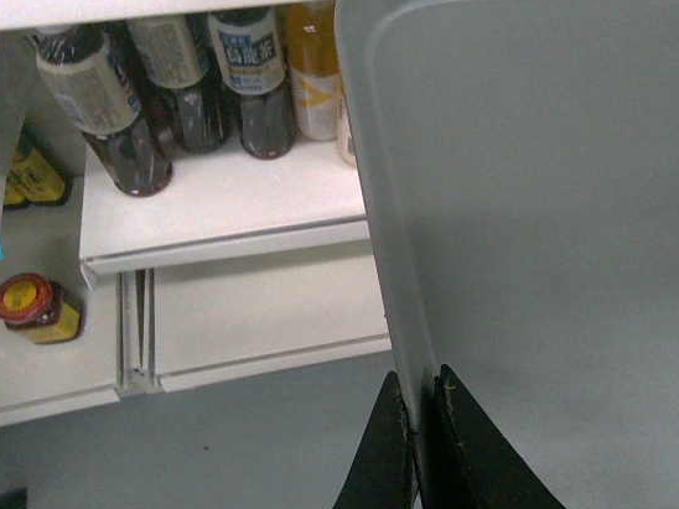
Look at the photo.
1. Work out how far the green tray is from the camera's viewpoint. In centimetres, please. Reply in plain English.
I can't spot any green tray.
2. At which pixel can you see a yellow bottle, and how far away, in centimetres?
314,68, 51.4 cm
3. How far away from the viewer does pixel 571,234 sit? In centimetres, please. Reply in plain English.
From the lens, pixel 571,234 is about 11.5 cm away.
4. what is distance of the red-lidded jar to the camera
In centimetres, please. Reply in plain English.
Measured from the camera, the red-lidded jar is 68.8 cm away.
